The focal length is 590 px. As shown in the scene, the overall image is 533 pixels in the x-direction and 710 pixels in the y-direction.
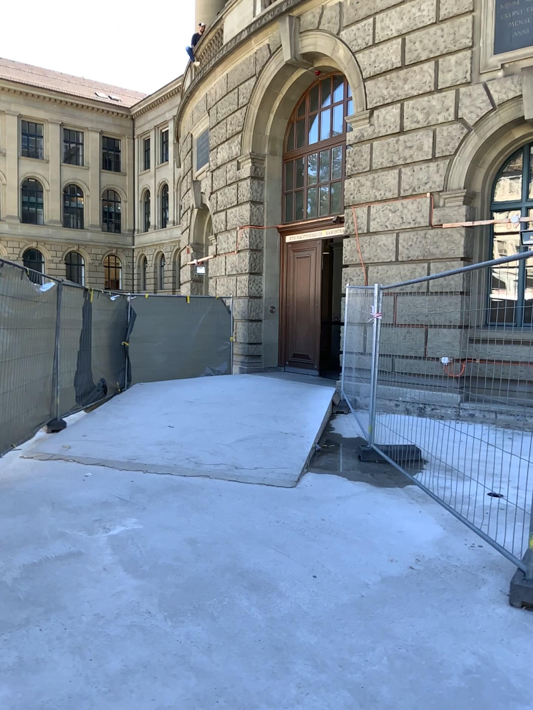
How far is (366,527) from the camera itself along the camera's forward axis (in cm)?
429

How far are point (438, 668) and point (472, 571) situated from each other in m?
1.14

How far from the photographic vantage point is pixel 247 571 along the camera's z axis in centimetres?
346

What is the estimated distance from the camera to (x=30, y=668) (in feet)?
8.09

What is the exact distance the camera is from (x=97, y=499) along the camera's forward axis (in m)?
4.72

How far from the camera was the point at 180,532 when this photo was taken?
407 centimetres

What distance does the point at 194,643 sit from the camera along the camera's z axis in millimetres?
2674

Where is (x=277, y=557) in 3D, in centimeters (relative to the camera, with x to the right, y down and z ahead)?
(6, 128, 368)

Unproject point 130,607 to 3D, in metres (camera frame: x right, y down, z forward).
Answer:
(-0.69, 1.29, 2.99)

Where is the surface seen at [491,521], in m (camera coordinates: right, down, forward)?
(1.46, 1.10, 3.85)

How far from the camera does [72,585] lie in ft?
10.6

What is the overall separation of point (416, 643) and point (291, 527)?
1.59m

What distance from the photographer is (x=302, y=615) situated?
2.95 meters

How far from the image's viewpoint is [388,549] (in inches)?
153
